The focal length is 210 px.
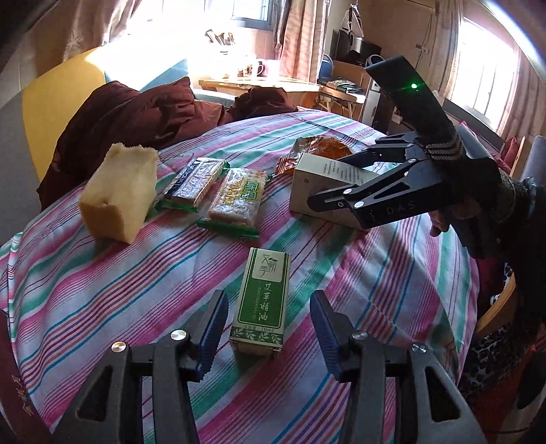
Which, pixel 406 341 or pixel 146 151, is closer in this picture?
pixel 406 341

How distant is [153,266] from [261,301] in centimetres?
10.9

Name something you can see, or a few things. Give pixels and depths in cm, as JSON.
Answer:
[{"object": "striped tablecloth", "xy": [102, 290], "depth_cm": 14.2}, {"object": "small green box", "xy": [260, 301], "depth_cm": 12.6}, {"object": "dark red garment", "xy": [136, 119], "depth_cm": 23.3}]

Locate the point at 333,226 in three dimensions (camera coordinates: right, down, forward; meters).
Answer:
(0.071, -0.013, 0.220)

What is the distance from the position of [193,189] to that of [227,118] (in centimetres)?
34.1

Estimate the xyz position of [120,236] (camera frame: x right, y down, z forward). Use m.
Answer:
(-0.144, -0.002, 0.168)

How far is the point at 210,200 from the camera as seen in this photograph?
233 millimetres

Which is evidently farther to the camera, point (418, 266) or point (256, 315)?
point (418, 266)

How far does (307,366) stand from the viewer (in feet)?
0.404

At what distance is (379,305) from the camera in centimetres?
15.8

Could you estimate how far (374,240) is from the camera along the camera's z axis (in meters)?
0.209

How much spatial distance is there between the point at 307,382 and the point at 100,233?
224mm

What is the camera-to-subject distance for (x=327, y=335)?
8.4 centimetres

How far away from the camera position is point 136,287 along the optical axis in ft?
0.502

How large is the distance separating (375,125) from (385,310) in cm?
257.6

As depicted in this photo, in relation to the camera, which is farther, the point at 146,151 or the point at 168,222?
the point at 168,222

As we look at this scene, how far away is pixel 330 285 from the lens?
0.169 meters

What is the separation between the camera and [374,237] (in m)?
0.213
